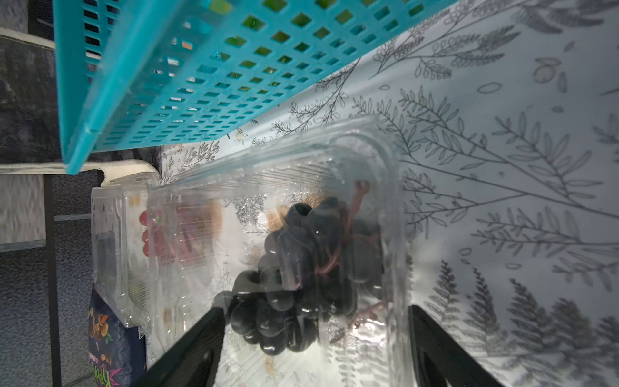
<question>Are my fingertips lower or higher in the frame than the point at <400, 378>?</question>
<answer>higher</answer>
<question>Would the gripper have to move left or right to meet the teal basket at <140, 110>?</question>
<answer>left</answer>
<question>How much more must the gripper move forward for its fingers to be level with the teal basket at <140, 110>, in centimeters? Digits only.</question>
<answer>5.7</answer>
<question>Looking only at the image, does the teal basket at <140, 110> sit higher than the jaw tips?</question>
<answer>yes</answer>
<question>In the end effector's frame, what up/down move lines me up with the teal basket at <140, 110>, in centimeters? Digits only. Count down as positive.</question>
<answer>-7.4</answer>
